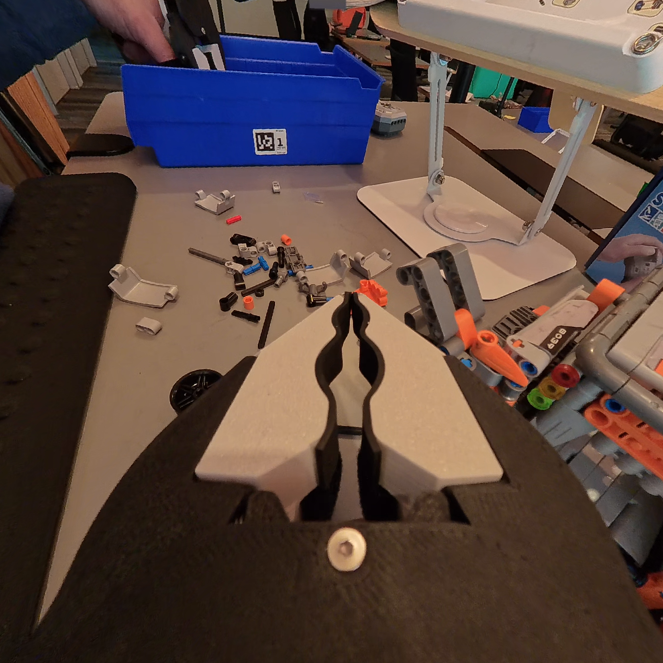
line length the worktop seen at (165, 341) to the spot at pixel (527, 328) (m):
0.225
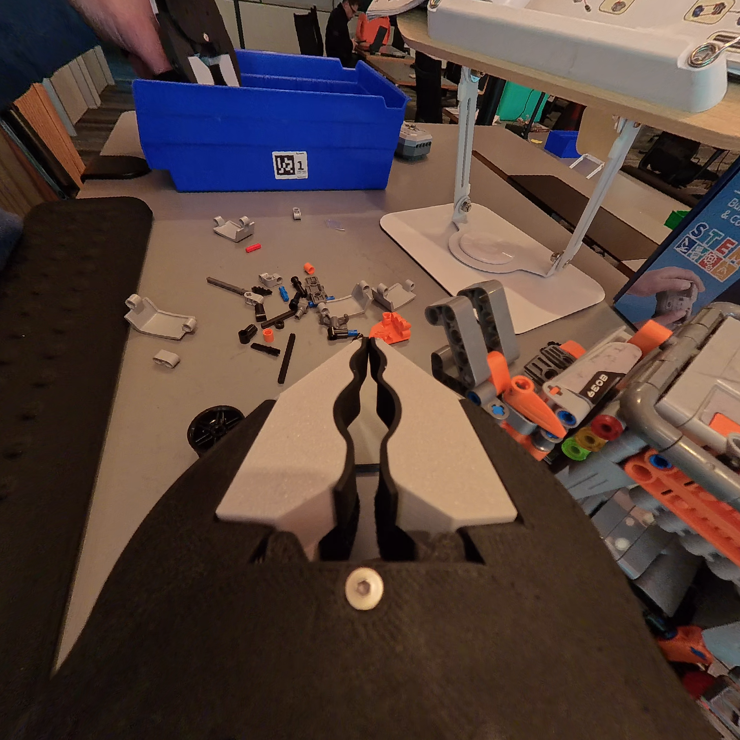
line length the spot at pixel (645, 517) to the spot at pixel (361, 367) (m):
0.139
